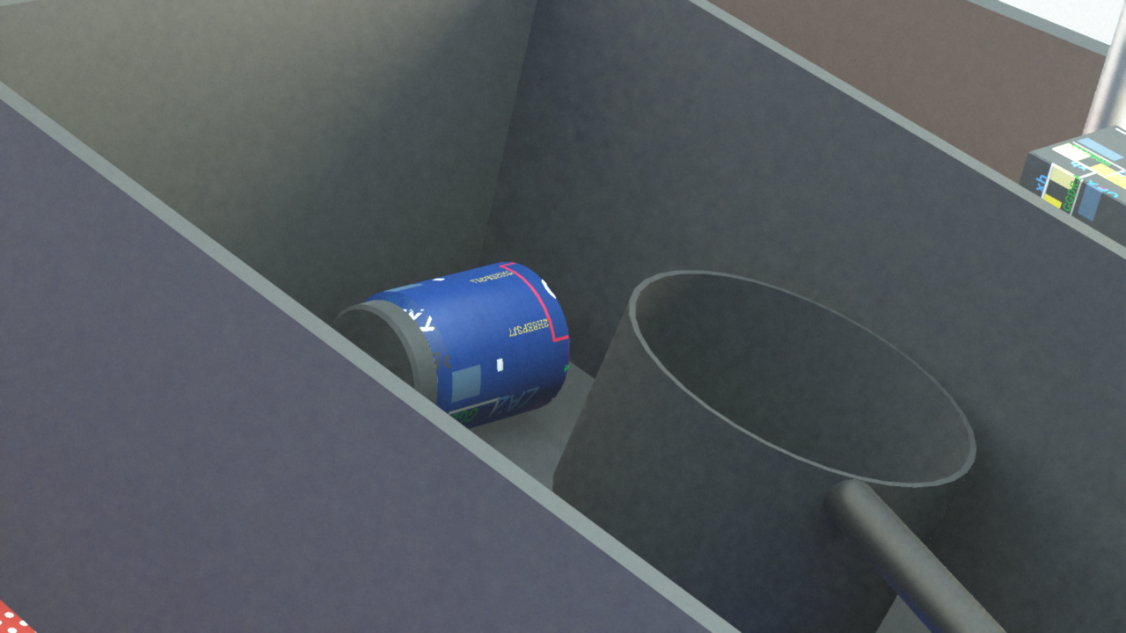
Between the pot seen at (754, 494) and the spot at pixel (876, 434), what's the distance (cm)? 16 cm
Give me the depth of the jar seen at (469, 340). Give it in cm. 155 cm
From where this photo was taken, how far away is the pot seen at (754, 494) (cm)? 138 cm
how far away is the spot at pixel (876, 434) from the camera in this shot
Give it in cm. 152 cm
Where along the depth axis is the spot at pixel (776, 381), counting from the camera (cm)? 154 cm
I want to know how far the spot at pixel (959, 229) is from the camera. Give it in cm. 149 cm
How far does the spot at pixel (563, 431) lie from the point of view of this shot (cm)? 163 cm
